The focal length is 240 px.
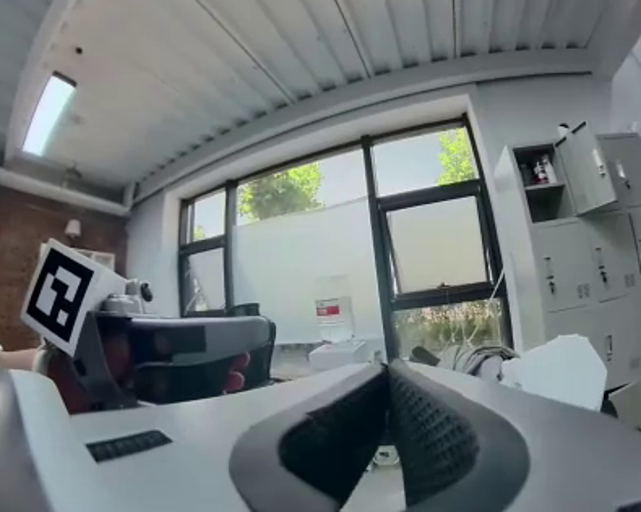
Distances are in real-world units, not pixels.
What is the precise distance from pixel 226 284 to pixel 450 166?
2.776m

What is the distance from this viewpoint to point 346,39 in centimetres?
153.6

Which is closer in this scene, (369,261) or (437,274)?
(437,274)

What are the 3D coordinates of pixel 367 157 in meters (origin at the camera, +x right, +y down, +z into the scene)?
(0.438, -0.974, 2.285)

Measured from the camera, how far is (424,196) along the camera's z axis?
203.2 cm

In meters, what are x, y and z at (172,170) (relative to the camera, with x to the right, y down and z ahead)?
(-2.036, -1.103, 3.129)

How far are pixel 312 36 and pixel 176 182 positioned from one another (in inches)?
103.11

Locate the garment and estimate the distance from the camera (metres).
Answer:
(482, 358), 0.323 metres

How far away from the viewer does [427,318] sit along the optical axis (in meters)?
1.994

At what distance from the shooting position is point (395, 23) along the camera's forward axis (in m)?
1.353

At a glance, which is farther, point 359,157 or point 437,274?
point 359,157

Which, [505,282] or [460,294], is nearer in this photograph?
[505,282]

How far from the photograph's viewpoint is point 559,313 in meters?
0.852

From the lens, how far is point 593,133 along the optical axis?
0.640 meters

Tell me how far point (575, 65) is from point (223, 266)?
4.332 metres

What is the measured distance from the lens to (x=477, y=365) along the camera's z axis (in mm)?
321

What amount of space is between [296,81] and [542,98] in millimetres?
2259

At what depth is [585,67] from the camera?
1.023 metres
